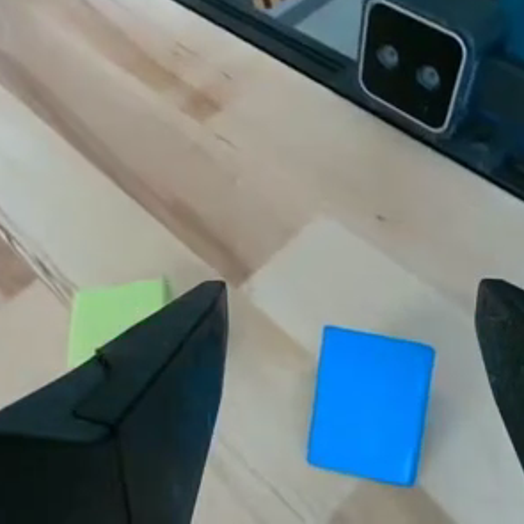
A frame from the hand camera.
Prompt: Give your best guess for how wide the blue block is.
Response: 0.029 meters.

Prompt: The blue block is how far from the camera?
Response: 0.150 meters.

